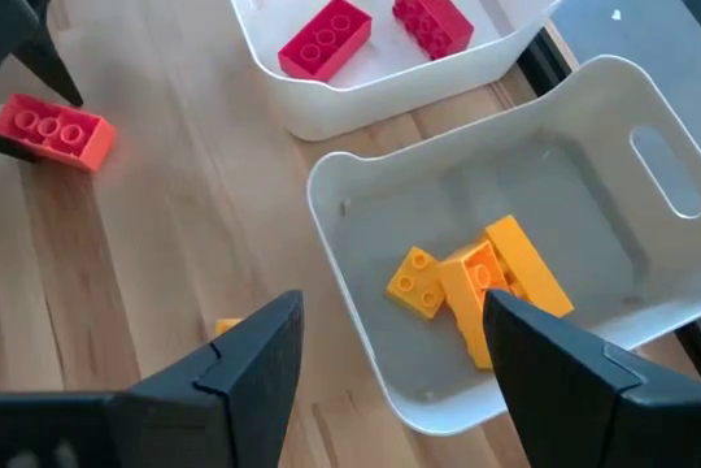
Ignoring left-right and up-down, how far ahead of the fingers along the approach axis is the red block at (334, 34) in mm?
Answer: 223 millimetres
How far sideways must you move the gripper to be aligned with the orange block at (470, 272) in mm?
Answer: Right: 52 millimetres
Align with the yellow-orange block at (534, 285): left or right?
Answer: Right
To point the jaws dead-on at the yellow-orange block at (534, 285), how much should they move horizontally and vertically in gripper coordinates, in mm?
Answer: Right: 88 millimetres, then down: 54 millimetres
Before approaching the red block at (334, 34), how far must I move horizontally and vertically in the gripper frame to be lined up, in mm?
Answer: Left: 28 millimetres, then up: 84 millimetres
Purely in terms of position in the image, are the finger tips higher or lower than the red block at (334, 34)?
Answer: Lower
